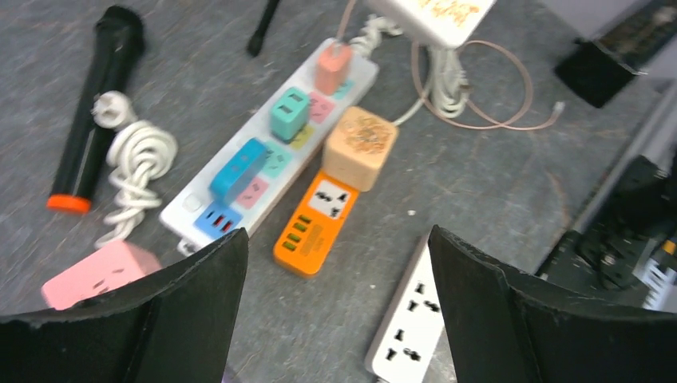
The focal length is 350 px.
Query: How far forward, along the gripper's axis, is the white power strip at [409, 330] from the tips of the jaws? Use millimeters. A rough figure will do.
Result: 27
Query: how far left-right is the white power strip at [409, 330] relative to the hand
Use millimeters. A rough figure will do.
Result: 65 right
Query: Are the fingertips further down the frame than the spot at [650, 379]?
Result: no
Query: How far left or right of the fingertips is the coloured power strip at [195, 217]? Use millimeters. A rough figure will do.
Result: 141 left
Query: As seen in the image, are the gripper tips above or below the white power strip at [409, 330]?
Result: above
